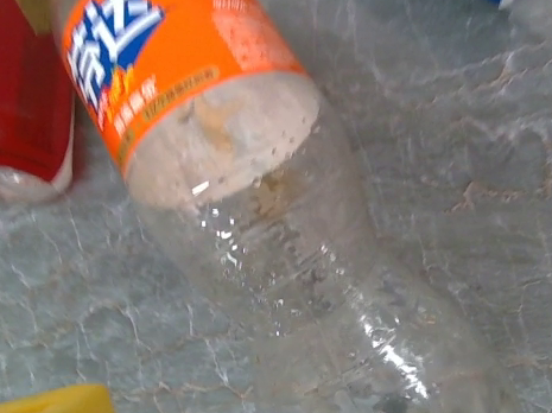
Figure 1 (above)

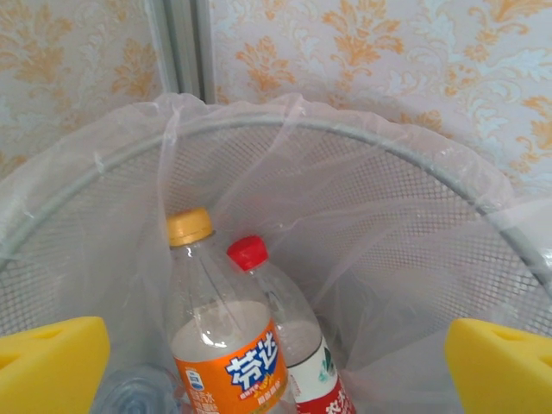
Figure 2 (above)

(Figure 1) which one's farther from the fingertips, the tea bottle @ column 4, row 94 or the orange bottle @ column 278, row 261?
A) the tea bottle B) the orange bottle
A) the tea bottle

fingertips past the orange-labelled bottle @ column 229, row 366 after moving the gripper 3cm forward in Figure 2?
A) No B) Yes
A) No

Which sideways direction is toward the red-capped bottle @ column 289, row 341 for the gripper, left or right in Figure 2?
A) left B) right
B) right

